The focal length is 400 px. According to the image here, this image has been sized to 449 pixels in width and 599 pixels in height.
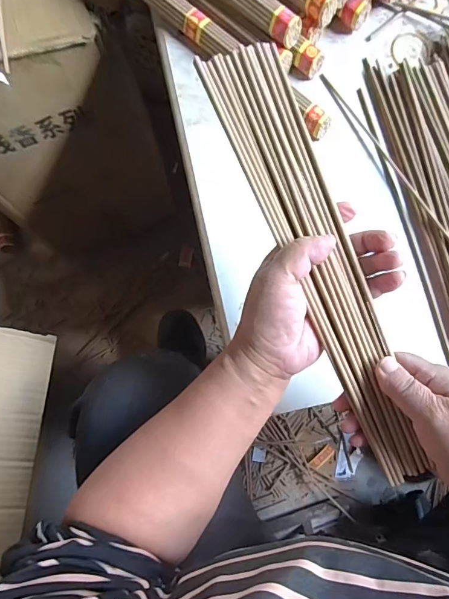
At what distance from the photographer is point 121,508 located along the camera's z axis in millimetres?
269

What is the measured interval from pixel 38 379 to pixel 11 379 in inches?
0.94

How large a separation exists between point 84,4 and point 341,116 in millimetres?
325

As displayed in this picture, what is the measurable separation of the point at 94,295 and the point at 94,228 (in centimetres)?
13.0

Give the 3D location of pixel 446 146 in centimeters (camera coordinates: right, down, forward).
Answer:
(23.0, -15.2, 41.2)

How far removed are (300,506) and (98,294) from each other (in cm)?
58.0

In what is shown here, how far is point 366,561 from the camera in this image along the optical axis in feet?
0.69

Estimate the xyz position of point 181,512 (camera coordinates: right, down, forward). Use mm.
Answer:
(-30, 154, 275)

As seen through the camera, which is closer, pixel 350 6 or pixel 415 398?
pixel 415 398

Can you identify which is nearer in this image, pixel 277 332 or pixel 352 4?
pixel 277 332

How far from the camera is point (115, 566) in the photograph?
0.814 feet

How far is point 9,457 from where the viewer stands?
0.42m

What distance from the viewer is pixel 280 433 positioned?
0.75 meters

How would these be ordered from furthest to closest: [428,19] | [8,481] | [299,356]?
[428,19], [8,481], [299,356]

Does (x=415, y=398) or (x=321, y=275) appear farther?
(x=321, y=275)

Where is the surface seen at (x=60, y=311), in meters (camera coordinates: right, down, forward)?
(-0.315, 0.037, 0.875)

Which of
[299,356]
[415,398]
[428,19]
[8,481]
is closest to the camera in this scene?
[415,398]

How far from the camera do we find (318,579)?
0.20m

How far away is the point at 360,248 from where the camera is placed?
29.1cm

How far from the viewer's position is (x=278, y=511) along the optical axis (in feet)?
2.33

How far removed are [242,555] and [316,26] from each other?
49.5 cm

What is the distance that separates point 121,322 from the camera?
0.83 m

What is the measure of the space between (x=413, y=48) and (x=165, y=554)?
556 mm
